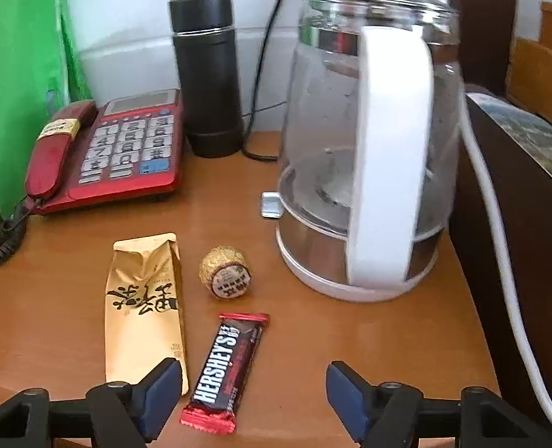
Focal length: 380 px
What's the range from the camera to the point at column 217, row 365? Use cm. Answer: 22 centimetres.
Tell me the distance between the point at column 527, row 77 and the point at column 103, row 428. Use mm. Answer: 437 millimetres.
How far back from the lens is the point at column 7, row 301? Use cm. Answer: 28 centimetres.
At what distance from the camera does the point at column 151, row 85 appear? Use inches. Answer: 20 inches.
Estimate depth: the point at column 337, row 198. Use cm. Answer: 24 centimetres.
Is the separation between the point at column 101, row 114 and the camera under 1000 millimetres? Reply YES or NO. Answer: YES.
